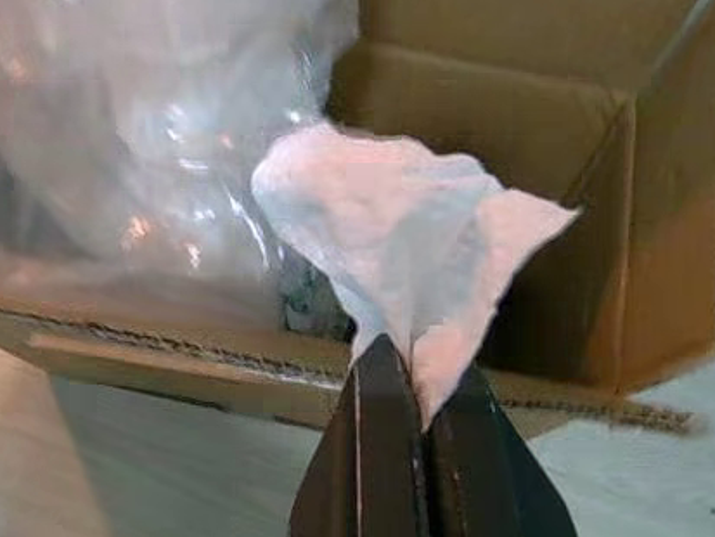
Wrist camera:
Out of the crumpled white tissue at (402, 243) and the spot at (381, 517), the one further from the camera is the crumpled white tissue at (402, 243).
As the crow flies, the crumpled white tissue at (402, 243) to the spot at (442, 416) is 2.9 centimeters.
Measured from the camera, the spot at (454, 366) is 8.5 centimeters away.
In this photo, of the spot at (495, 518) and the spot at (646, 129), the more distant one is the spot at (646, 129).
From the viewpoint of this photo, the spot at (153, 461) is 60.0 centimeters away.
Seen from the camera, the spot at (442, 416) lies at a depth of 8.0 centimeters.
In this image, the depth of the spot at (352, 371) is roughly 8.6 centimeters.
